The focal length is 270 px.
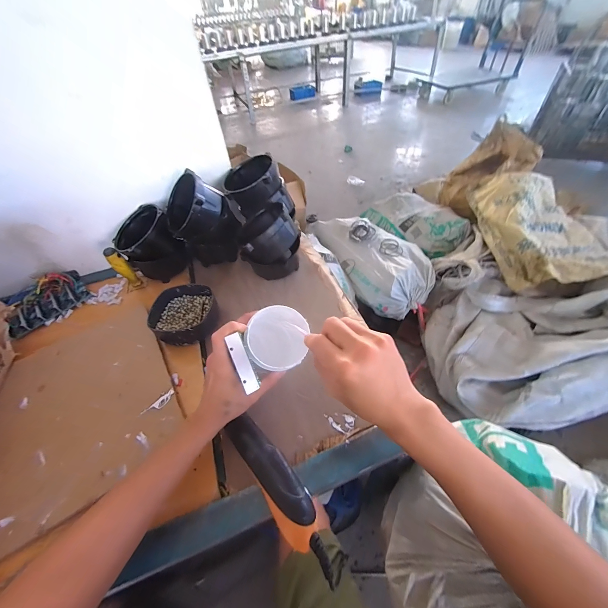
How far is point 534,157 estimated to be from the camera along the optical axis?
143.0 cm

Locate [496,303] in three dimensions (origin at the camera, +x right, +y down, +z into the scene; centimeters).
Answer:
(78.9, -0.2, 112.2)

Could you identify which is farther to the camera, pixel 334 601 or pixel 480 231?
pixel 480 231

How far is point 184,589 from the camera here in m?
0.834

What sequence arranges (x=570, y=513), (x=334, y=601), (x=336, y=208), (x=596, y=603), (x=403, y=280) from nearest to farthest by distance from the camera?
1. (x=596, y=603)
2. (x=570, y=513)
3. (x=334, y=601)
4. (x=403, y=280)
5. (x=336, y=208)

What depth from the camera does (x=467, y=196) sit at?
1573 millimetres

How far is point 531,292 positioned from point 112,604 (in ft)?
6.098

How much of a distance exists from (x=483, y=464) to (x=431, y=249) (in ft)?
5.012

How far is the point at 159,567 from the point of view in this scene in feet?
1.072

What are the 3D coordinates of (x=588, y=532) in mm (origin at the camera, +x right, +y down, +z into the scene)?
(361, 290, 346)

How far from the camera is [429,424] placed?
0.857ft

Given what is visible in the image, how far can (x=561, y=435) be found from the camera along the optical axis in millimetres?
1111

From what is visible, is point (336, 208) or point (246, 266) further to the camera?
point (336, 208)

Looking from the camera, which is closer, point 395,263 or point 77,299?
point 77,299

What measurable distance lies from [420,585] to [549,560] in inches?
10.52

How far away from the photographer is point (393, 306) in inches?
49.22

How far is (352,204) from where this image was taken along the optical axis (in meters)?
2.426

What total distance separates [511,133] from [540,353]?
128.7 centimetres

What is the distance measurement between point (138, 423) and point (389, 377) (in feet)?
1.297

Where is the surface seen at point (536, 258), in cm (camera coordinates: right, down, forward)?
(94.1, -18.6, 110.6)

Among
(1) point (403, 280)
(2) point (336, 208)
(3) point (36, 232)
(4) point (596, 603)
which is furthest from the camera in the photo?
(2) point (336, 208)

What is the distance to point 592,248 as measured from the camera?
118.0 cm

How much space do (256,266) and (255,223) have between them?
0.099 meters
